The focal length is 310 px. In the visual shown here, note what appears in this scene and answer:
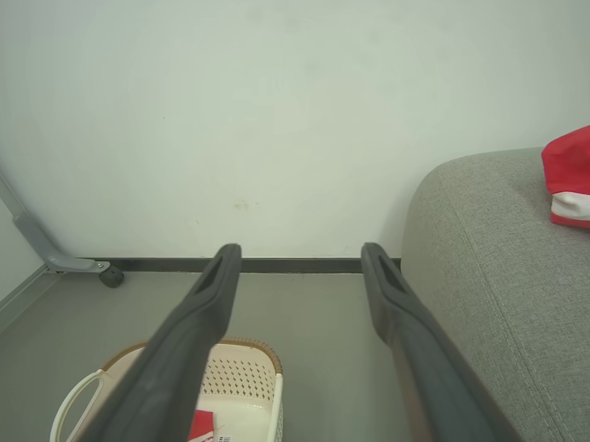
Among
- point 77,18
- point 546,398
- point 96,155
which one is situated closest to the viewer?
point 546,398

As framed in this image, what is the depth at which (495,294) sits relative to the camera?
0.840 ft

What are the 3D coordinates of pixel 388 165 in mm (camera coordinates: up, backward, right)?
(107, -588, 181)

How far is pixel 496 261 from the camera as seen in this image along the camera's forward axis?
28.1cm

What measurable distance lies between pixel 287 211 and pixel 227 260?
594 millimetres

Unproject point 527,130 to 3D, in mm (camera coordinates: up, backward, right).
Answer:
(154, -495, 392)

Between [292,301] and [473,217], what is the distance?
46.8 cm

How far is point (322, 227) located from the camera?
0.700 m

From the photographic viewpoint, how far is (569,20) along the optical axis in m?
0.406

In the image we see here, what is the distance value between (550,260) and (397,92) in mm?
365

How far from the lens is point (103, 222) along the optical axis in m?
0.832

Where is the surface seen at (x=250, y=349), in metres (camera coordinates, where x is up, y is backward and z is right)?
(-0.201, -0.467, -0.069)

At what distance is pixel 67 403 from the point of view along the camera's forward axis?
0.409 metres

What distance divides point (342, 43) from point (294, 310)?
52.8 centimetres

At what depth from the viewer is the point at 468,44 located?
454 mm

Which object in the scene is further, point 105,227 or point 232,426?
point 105,227

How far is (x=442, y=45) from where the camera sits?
46.3cm

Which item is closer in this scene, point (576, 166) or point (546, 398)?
point (546, 398)

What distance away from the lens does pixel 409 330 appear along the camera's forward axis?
0.073m

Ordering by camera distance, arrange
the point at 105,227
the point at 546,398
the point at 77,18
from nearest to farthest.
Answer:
the point at 546,398 < the point at 77,18 < the point at 105,227

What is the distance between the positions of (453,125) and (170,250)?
730 mm

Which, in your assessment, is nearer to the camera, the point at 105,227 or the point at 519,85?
the point at 519,85

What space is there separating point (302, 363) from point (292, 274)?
0.842ft
